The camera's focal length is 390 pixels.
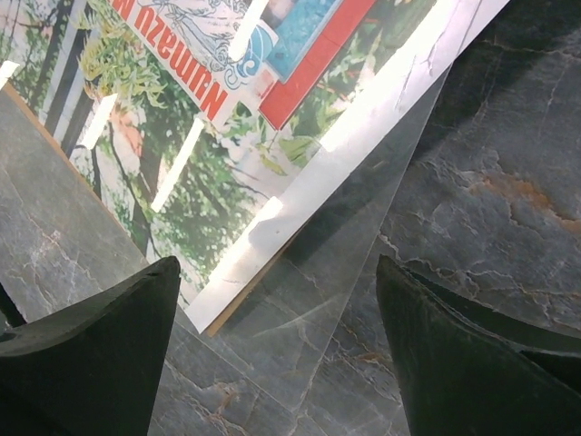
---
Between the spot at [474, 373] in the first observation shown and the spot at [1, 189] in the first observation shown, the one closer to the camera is the spot at [474, 373] in the first observation shown.
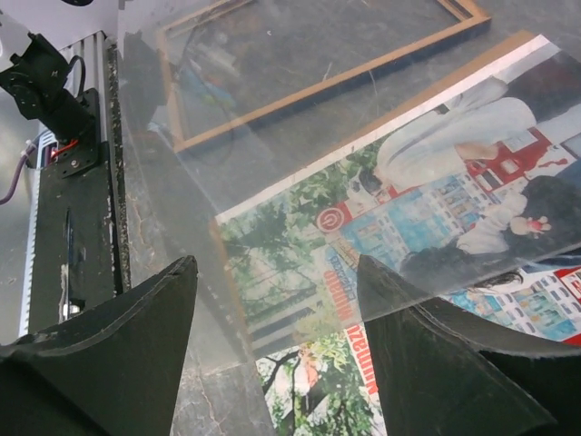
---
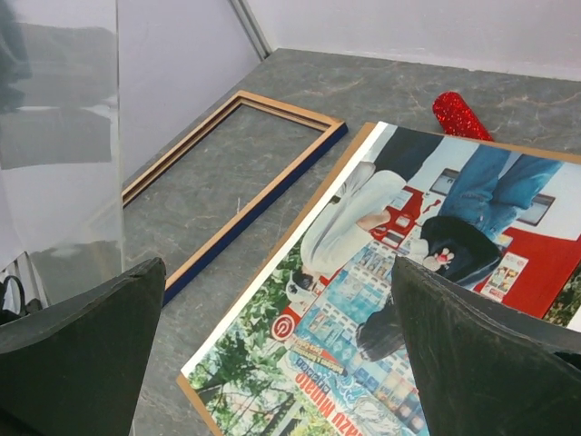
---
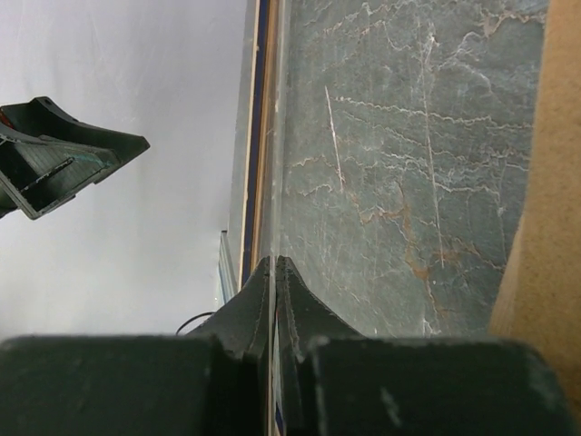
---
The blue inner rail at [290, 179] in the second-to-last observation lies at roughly 593 millimetres from the camera.
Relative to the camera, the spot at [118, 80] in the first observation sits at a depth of 180 millimetres.
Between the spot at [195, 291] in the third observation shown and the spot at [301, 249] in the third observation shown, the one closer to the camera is the spot at [301, 249] in the third observation shown.
